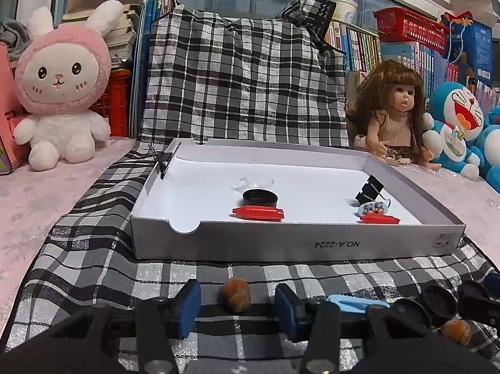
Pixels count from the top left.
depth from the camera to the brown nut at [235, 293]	15.4 cm
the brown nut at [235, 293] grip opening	1.9 cm
